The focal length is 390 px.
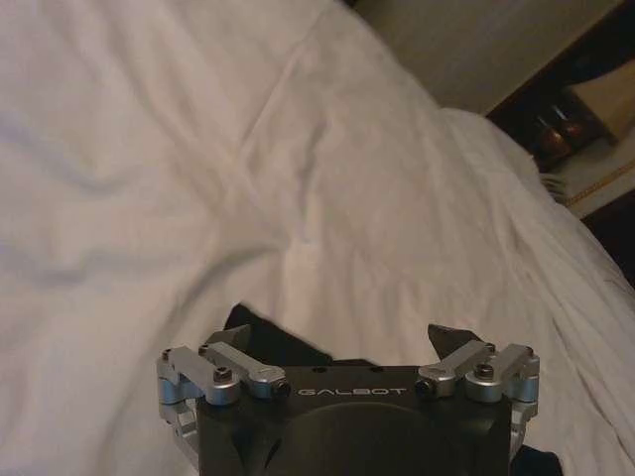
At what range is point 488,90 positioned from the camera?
134.77 inches

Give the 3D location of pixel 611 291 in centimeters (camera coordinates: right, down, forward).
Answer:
(75.8, 12.2, 100.5)

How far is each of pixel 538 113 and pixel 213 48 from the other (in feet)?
11.059

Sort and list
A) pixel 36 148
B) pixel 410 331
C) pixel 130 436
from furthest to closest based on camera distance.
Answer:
pixel 410 331, pixel 36 148, pixel 130 436

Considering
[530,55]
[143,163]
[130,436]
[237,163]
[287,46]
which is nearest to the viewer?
[130,436]

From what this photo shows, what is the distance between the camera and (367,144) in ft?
2.291

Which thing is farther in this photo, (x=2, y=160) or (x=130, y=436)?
(x=2, y=160)

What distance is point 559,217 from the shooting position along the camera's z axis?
1271 millimetres

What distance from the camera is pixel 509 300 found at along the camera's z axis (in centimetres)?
75.9

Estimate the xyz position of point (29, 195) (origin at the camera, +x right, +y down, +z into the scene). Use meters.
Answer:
(-0.190, -0.031, 0.253)

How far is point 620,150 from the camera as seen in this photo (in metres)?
2.235

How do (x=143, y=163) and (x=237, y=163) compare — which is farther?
(x=237, y=163)

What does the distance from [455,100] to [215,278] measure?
3.699m

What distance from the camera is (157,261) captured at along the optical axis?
0.273 m

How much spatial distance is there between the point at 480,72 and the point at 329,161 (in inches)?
132.64

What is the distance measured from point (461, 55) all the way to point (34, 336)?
12.187 feet

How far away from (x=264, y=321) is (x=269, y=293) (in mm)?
35

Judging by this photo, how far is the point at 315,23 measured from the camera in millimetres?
913

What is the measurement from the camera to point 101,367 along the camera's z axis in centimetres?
21.9

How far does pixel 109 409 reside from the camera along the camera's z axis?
0.210 metres

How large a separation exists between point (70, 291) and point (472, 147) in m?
1.420

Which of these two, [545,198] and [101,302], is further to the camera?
[545,198]

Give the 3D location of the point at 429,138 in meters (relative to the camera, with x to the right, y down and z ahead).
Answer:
(0.286, -0.276, 1.018)
